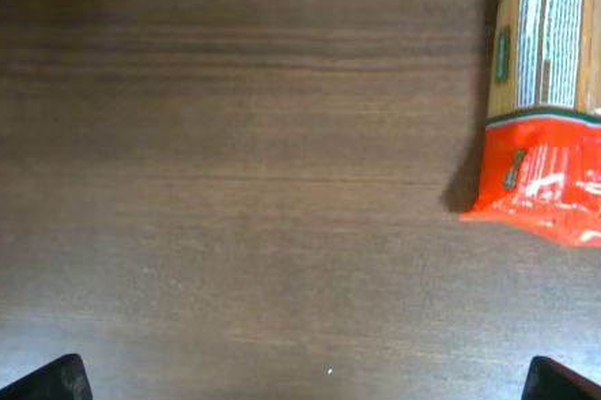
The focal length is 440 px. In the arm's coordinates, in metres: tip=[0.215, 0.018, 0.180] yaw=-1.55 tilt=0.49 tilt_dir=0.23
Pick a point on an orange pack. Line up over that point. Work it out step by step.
Orange pack: pixel (570, 89)
Going straight down, the gripper lands at: (341, 284)
Error right in the picture ≈ 0.124 m
Error up in the picture ≈ 0.110 m
Picture right, in the arm's axes = (cos(yaw), sin(yaw)) = (cos(-1.55), sin(-1.55)) = (0.021, -1.000)
Picture up, in the arm's axes = (-sin(yaw), cos(yaw)) = (1.000, 0.021)
Move = error right · picture right + error up · picture up = 0.124 · (0.021, -1.000) + 0.110 · (1.000, 0.021) = (0.113, -0.122) m
Goal = tip + move = (0.215, 0.018) + (0.113, -0.122) = (0.328, -0.104) m
Length of the move = √(0.113² + (-0.122)²) = 0.166 m
Lined up to begin with (within 0.02 m)? 0.166 ≥ 0.02, so no
